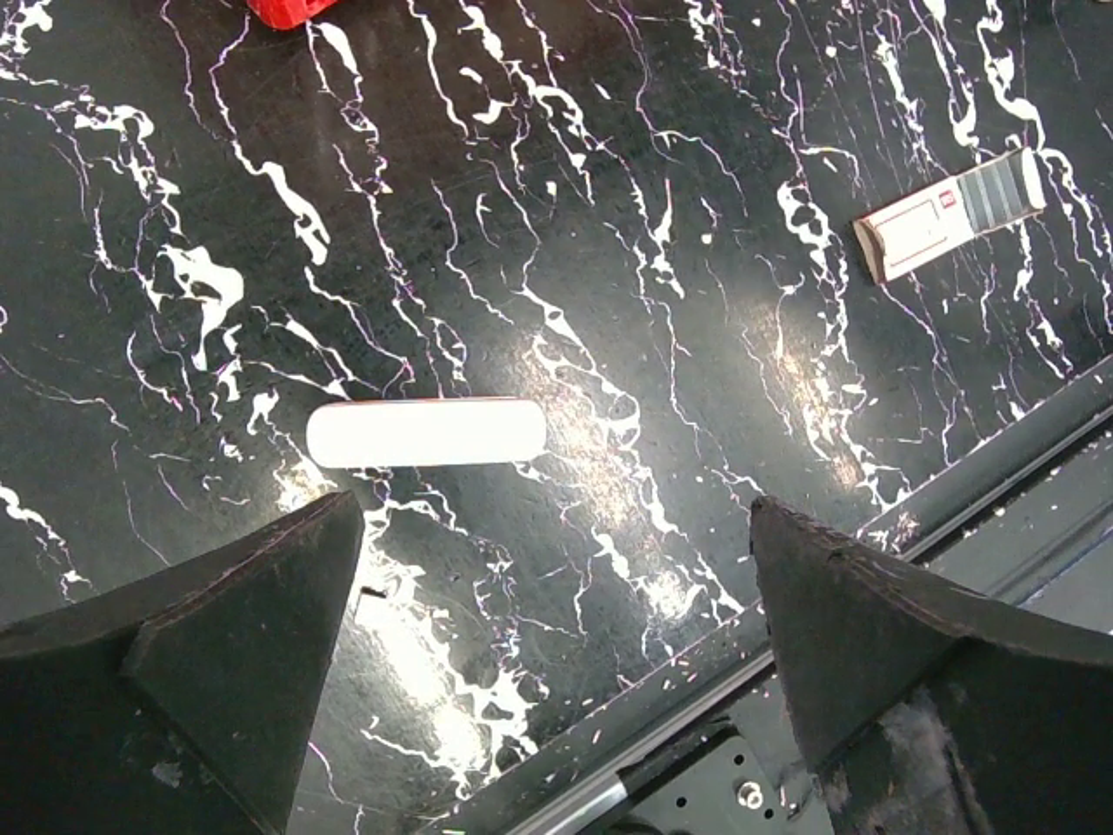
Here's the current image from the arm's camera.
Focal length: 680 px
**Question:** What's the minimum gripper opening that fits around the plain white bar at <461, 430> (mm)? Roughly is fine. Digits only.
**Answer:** 28

